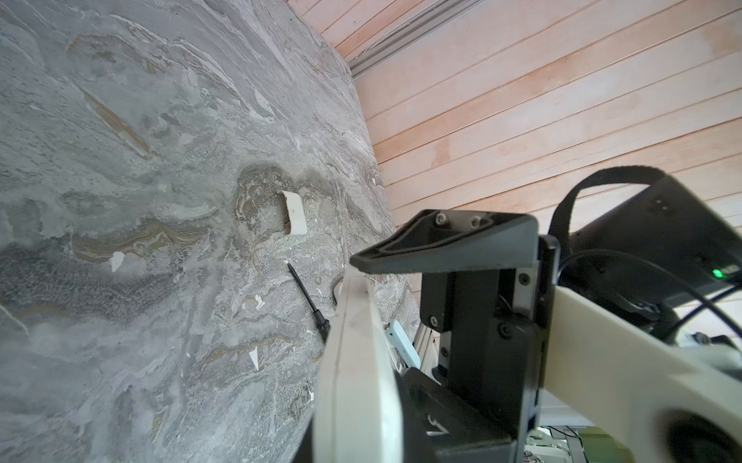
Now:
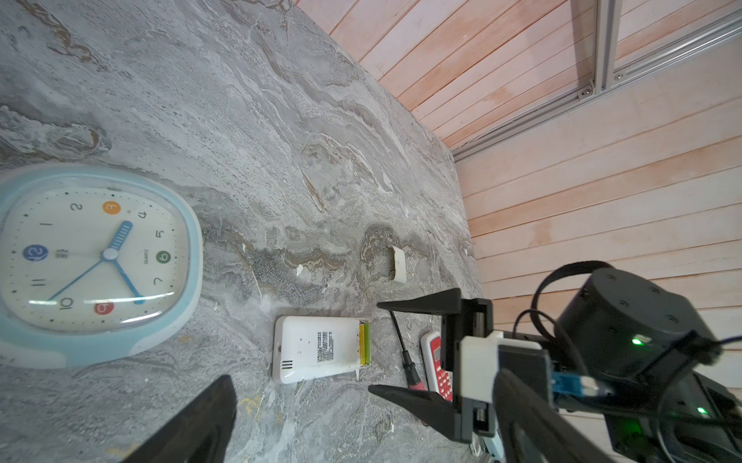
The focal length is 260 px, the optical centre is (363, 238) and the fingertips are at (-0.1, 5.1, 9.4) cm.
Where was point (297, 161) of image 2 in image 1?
[61, 66]
